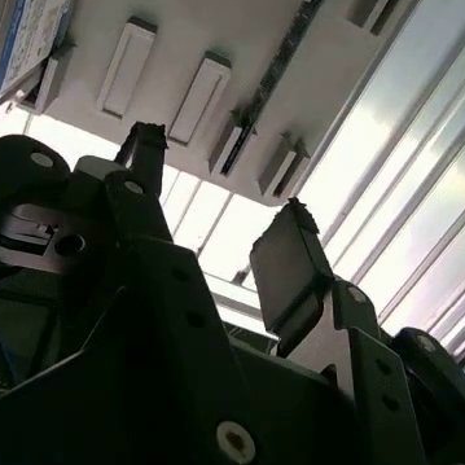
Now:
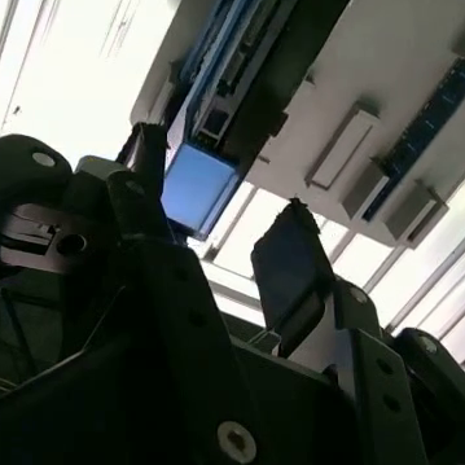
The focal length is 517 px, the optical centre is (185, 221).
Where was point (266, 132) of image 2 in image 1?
out of view
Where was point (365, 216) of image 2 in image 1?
[224, 171]
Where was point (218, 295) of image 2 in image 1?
hidden
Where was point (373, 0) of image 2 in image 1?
out of view
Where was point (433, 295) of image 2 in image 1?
hidden
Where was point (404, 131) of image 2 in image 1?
[260, 81]
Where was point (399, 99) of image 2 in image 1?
[249, 46]
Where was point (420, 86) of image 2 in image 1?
[269, 32]
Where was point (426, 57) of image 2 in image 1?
[270, 1]
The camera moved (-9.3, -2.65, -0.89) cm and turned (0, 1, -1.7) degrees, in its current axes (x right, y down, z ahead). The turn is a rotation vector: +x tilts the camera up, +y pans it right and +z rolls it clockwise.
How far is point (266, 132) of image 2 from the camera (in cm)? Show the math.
Same point in image 1: out of view, so can't triangulate
Depth by eye ≈ 16.2 cm
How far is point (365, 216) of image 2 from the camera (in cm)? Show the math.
Same point in image 1: (224, 171)
Lens distortion: small
Corrected for the turn = (224, 171) rotated by (0, -1, 1.7) degrees = (216, 172)
Parallax in x = 216 − 365 = -149 px
Pixels from centre = 216 − 185 = 31 px
Depth = (focal length × move right − pixels from centre × move ahead) ÷ parallax = (517 × (-9.3) − 31 × (-0.89)) ÷ (-149) = (-4808.1 − (-27.59)) ÷ (-149) = -4780.51 ÷ (-149) = 32.1 cm
